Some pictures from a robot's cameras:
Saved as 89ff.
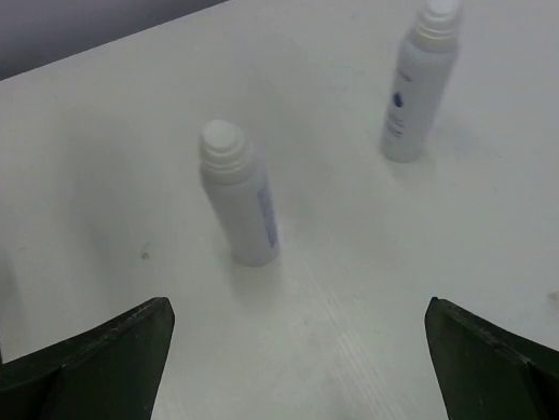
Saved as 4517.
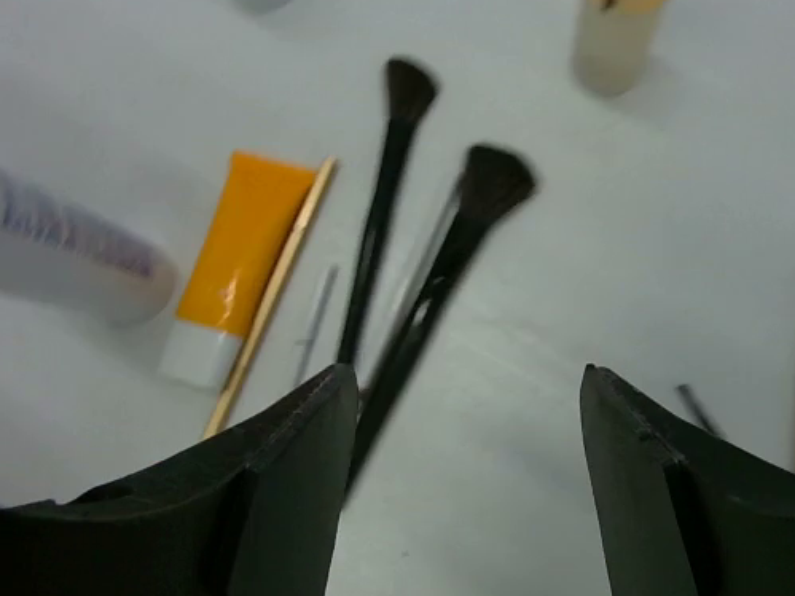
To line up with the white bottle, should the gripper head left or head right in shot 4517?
left
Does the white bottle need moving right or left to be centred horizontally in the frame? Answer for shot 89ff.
left
